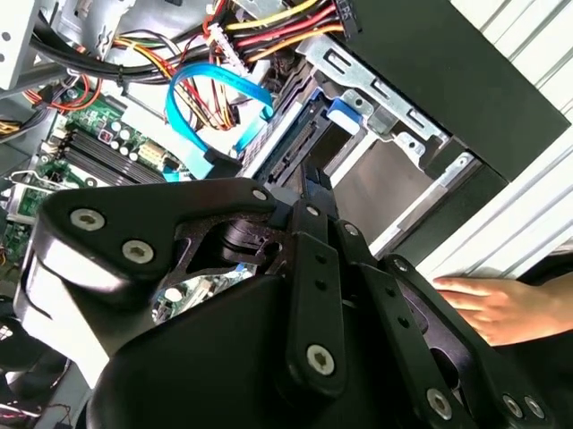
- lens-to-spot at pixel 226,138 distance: 0.33 meters
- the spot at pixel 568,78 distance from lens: 0.32 meters
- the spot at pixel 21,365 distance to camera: 0.32 meters
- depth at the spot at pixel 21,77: 0.23 meters
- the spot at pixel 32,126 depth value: 0.31 meters
